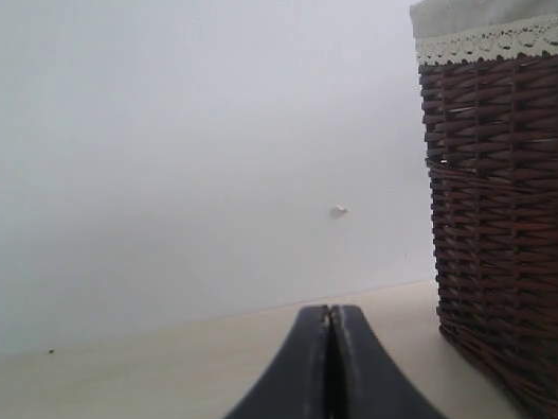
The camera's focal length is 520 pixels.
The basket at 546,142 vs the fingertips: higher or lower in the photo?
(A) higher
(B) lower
A
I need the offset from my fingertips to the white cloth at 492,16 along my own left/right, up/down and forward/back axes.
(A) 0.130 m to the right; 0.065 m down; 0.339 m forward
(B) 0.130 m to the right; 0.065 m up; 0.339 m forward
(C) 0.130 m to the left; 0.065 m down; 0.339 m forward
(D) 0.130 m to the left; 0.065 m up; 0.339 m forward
B
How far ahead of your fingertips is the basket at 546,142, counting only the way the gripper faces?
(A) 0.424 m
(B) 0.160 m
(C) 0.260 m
C
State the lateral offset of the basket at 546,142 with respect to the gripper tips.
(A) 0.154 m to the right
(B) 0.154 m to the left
A
